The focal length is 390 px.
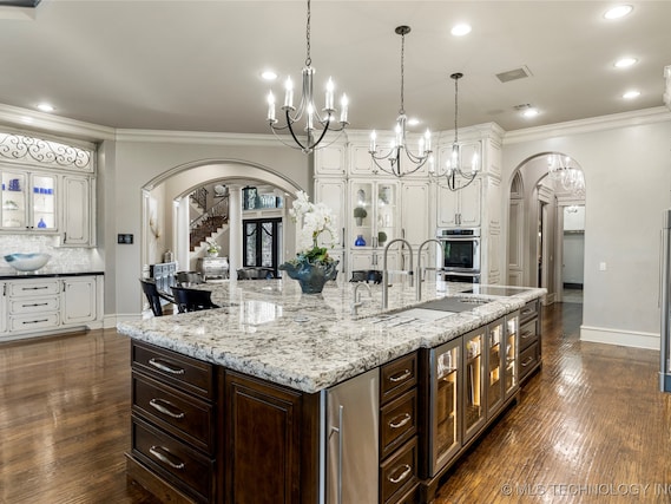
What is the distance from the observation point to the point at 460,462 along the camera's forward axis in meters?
2.34

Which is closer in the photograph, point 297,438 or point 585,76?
point 297,438

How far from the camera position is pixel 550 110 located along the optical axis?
507 cm

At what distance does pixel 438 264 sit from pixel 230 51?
13.3 feet

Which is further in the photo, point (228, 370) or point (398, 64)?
point (398, 64)

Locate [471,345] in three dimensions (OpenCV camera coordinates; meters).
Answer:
(0.80, 0.55, 2.31)

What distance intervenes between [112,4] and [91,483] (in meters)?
3.17

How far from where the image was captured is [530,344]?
11.9ft

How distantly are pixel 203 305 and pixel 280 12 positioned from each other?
7.43ft

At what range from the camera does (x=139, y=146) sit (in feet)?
20.6

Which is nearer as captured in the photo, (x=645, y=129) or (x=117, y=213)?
(x=645, y=129)

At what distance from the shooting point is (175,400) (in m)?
1.83

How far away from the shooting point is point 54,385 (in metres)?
3.63

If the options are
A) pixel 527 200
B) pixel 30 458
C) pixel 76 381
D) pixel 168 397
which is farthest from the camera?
pixel 527 200

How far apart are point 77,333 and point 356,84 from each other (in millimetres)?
5225

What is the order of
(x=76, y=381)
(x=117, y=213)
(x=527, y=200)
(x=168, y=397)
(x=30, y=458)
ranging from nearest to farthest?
(x=168, y=397) → (x=30, y=458) → (x=76, y=381) → (x=117, y=213) → (x=527, y=200)

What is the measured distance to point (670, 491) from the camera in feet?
6.80

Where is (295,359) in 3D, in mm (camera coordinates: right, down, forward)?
(-147, 396, 1459)

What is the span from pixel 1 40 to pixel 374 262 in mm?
4839

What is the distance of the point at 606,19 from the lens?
9.88ft

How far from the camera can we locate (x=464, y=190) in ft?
19.4

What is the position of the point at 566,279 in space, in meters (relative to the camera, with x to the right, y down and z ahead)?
(7.20, 0.84, 12.19)

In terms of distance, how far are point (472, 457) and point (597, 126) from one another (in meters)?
5.04
